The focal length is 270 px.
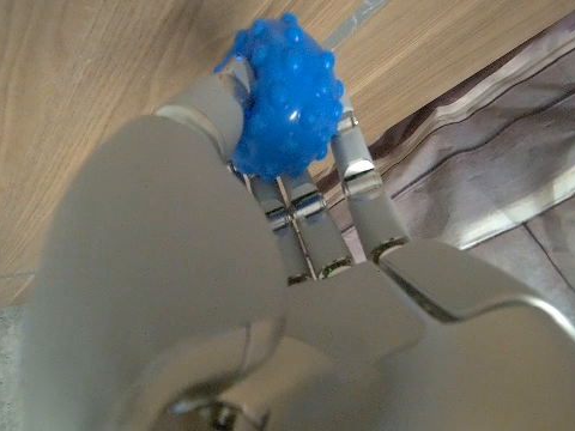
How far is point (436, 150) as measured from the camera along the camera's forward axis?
0.43 meters

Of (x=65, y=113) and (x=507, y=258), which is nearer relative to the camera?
(x=65, y=113)

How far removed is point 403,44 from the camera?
286 millimetres

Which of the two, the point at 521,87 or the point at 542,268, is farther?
the point at 521,87

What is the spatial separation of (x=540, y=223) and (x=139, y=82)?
50.0 cm

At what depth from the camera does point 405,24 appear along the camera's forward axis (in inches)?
10.30

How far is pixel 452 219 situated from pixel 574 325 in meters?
0.17

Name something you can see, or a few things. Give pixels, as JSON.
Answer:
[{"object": "blue knobbly stress ball", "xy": [284, 108]}]

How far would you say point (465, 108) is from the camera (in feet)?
1.46

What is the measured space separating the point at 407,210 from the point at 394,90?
174 mm

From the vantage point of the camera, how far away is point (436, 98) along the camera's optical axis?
1.472 ft

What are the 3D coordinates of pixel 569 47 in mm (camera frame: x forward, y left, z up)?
(367, -365, 200)

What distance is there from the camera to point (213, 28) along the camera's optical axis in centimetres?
19.0

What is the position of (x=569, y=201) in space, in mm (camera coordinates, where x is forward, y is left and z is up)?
(359, -361, 16)

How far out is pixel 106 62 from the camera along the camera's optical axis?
0.18 meters

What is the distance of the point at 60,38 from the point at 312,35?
0.578 ft

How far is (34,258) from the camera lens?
0.40 meters

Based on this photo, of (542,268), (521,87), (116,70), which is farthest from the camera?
(521,87)
